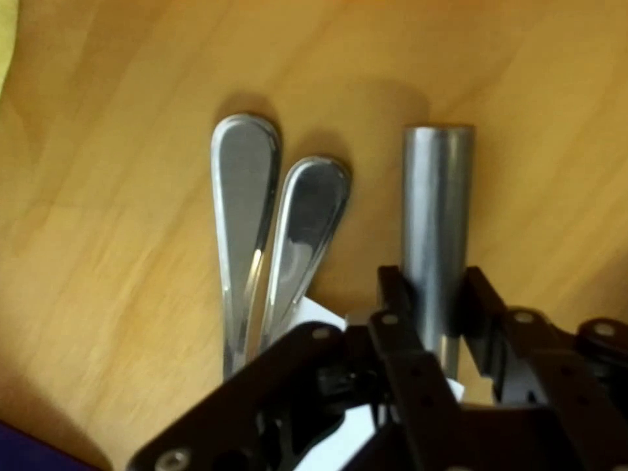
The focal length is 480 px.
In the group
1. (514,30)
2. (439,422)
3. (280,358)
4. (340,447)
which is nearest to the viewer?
(439,422)

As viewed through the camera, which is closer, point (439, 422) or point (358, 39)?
point (439, 422)

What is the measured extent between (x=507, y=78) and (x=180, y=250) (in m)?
0.131

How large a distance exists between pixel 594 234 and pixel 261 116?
0.127 metres

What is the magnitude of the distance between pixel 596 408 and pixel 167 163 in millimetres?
148

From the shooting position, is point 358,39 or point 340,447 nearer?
point 358,39

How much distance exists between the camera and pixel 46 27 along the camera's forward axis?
159 millimetres

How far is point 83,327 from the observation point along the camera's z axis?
20.4 centimetres

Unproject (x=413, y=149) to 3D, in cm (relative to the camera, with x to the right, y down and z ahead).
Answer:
(3.0, -2.5, 14.1)

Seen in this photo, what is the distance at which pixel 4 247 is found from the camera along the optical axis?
0.192 meters

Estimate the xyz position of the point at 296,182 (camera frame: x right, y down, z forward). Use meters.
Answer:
(-0.006, -0.018, 0.168)

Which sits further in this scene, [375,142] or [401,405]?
[375,142]

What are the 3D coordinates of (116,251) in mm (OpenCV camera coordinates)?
(-75, 6, 189)

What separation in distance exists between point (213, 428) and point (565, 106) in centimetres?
14.4

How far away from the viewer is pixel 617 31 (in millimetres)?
145

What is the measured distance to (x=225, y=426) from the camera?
0.089 m

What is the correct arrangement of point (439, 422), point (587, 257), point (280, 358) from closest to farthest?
point (439, 422)
point (280, 358)
point (587, 257)

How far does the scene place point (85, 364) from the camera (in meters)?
0.211

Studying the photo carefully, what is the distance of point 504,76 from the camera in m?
0.153

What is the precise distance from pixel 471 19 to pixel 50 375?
21.8 cm

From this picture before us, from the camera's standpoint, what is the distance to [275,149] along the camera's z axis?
0.542 feet

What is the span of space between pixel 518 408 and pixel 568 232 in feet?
0.331

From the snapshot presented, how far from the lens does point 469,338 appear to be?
15.0cm
